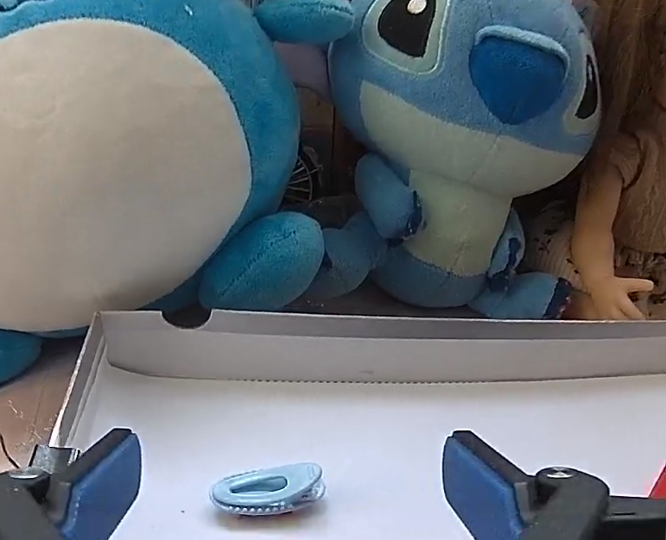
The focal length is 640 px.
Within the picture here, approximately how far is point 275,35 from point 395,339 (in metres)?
0.146

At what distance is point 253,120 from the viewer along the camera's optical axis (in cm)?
25.7

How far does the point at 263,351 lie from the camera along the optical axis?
26.3 centimetres

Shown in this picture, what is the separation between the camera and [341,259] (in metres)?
0.300

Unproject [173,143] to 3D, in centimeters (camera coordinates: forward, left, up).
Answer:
(23.7, 6.0, 4.8)

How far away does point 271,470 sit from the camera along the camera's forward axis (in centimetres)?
21.4

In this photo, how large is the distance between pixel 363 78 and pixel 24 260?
0.169m

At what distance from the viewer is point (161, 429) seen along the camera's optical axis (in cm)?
23.8

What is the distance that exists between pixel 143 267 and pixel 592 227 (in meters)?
0.234

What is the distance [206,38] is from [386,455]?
0.588 feet

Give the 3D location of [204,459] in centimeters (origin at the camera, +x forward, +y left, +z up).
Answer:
(23.0, 4.8, -7.1)

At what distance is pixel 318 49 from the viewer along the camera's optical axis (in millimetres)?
302

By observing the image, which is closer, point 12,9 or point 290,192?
point 12,9

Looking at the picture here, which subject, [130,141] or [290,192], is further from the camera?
[290,192]

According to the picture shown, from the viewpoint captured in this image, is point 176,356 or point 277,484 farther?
point 176,356

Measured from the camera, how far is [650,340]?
0.927 ft

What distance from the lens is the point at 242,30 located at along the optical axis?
0.257 meters

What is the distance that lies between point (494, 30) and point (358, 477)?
19.2cm

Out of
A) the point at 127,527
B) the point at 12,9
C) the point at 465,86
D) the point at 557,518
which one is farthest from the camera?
the point at 465,86

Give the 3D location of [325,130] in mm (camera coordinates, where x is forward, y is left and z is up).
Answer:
(325, 4, 71)

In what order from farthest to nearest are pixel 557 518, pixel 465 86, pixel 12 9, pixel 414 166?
pixel 414 166 > pixel 465 86 > pixel 12 9 > pixel 557 518

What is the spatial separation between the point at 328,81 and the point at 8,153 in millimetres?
161

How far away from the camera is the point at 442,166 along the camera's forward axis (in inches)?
11.73
